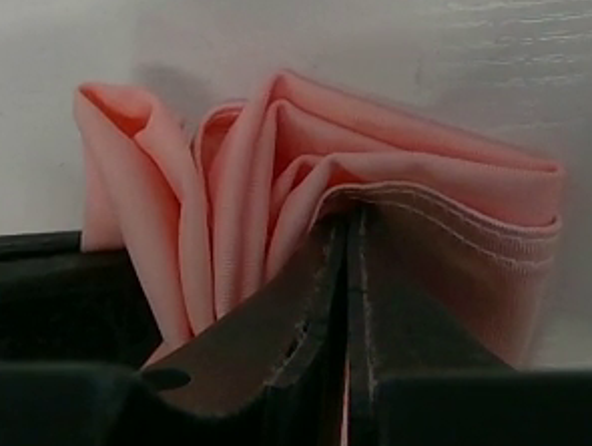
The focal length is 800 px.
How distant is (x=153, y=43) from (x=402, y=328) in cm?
9.5

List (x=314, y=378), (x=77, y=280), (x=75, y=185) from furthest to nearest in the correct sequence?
(x=75, y=185), (x=77, y=280), (x=314, y=378)

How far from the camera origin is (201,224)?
0.516 feet

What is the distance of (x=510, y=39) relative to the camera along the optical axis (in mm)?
124

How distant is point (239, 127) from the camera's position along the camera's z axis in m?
0.151

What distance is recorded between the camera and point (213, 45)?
0.154 meters

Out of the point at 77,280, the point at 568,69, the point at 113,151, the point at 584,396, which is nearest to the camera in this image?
the point at 584,396

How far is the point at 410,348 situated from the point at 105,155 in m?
0.098

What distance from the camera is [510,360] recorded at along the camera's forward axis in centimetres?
14.6

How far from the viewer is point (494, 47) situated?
126 mm

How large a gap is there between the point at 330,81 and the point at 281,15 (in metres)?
0.015

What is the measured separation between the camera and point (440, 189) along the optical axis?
135 mm

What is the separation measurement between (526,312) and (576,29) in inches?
2.00

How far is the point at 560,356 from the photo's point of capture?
0.472 feet

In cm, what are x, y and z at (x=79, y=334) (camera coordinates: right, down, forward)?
(-3.7, 1.9, 14.6)

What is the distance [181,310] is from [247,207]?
0.080 feet

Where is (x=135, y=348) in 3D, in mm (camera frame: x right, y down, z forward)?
(-30, 23, 156)

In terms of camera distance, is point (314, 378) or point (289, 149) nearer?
point (314, 378)

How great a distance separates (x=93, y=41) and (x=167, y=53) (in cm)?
2.0

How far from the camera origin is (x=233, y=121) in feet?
0.507

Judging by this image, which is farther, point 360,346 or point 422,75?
point 422,75

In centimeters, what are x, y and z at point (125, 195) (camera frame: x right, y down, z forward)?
(-3.3, -0.6, 16.2)

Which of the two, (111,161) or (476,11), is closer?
(476,11)
